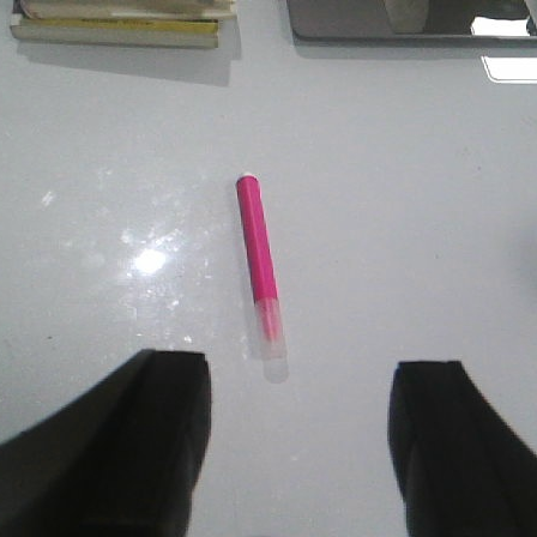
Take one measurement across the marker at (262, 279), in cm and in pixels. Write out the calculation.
Real size ≈ 12.8 cm
Endpoints: (246, 173), (275, 358)
Size in pixels = sqrt((275 - 246)^2 + (358 - 173)^2) = 187 px
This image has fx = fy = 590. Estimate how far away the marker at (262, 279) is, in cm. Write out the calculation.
Distance = focal length * real size / size in pixels = 590 * 12.8 / 187 = 40.4 cm
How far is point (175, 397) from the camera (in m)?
0.10
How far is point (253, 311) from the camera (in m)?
0.37
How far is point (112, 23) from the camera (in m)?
0.45
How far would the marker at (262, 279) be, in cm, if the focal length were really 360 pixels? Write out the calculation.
Distance = focal length * real size / size in pixels = 360 * 12.8 / 187 = 24.6 cm
